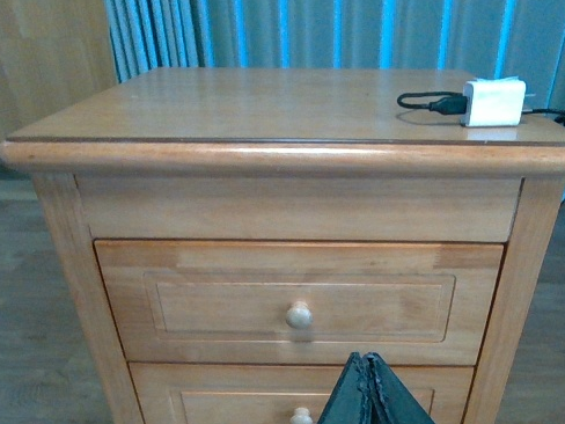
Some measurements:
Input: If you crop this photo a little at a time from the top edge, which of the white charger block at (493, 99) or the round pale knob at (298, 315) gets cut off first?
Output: the white charger block
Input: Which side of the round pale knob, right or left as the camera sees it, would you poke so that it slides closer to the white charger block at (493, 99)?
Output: left
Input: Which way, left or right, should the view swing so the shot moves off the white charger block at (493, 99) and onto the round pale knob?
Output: left
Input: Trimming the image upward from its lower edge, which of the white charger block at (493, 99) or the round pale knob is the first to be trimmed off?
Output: the round pale knob
